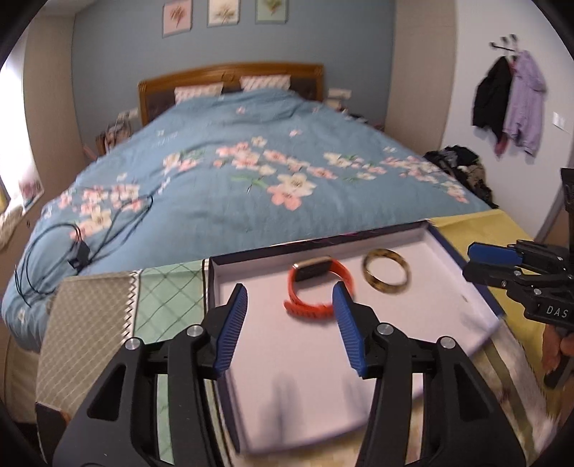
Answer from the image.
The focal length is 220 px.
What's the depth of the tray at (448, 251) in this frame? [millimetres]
approx. 243 mm
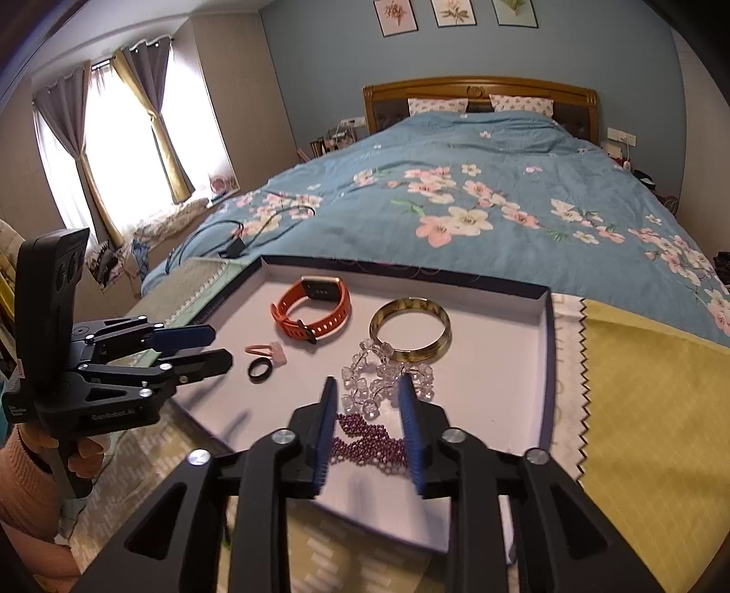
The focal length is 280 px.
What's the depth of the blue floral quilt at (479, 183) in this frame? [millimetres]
approx. 629 mm
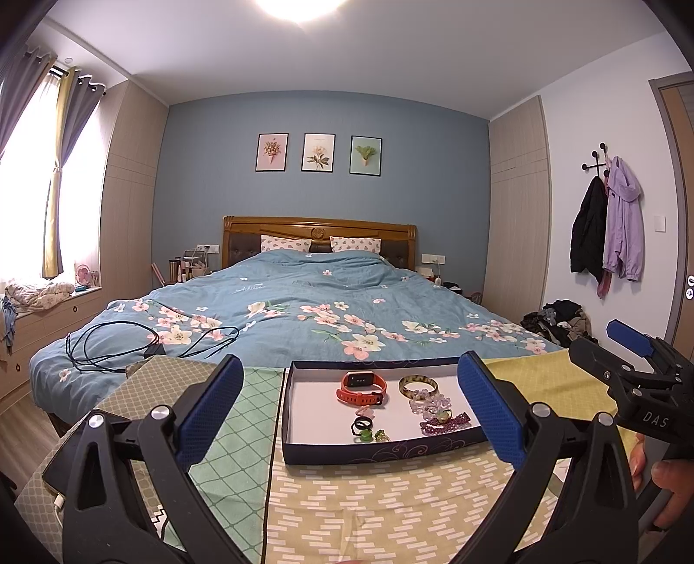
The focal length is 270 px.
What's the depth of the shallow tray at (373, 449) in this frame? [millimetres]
approx. 226 mm
